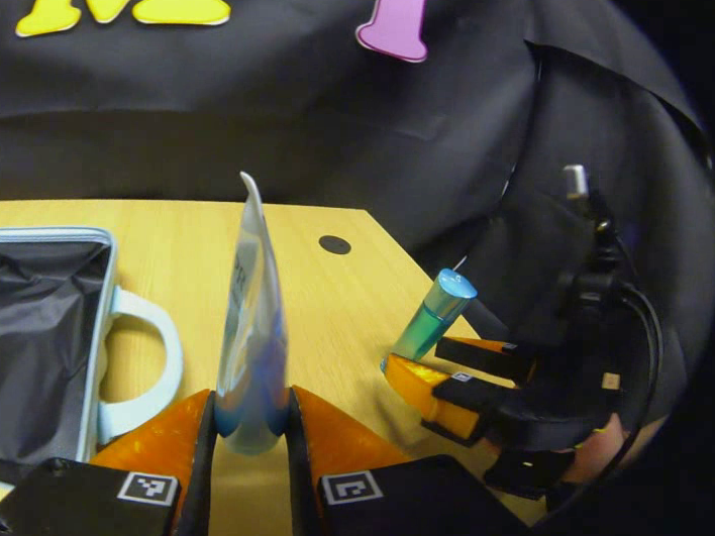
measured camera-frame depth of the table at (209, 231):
0.436 m
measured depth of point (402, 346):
0.311 m
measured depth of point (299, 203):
0.597 m
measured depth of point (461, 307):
0.257 m
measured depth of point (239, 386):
0.100 m
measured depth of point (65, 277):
0.243 m
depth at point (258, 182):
0.525 m
